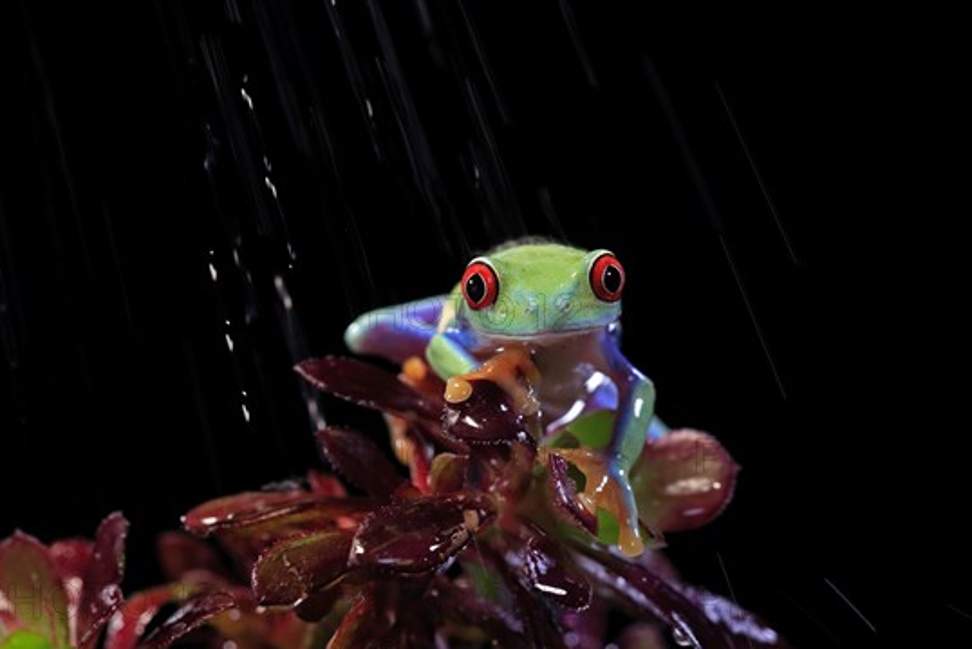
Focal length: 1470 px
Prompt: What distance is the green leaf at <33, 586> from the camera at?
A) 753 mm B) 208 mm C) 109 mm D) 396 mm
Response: B) 208 mm

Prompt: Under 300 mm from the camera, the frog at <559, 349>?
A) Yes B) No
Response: A) Yes

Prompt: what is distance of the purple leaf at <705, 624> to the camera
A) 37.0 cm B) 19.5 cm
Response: B) 19.5 cm

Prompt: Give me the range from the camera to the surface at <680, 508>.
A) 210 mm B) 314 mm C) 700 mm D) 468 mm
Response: A) 210 mm

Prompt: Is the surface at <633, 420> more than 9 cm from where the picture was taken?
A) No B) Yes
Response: B) Yes

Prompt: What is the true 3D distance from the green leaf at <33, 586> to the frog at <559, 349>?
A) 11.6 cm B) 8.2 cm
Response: B) 8.2 cm

